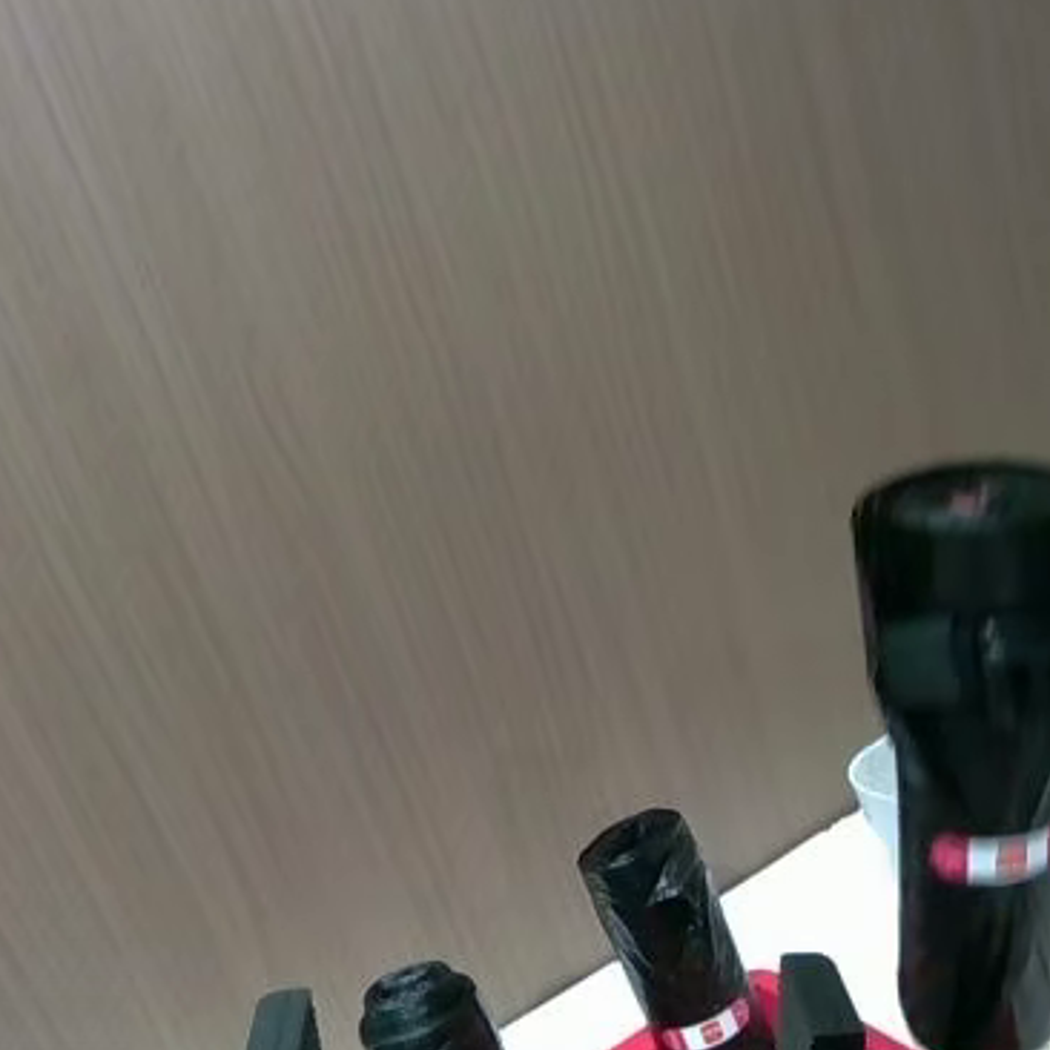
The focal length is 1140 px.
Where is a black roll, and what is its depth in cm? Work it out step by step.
Location: (646, 870)
Edge pixels: (658, 1038), (751, 1001)
Size in the image = √((751 − 658)² + (1038 − 1001)²) = 100 px
Physical size ≈ 3.7 cm
Depth = focal length × physical size ÷ size in the image = 1140 × 3.7 ÷ 100 = 42.2 cm
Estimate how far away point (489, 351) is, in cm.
56.3
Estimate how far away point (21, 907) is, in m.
0.50
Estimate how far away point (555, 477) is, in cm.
58.7
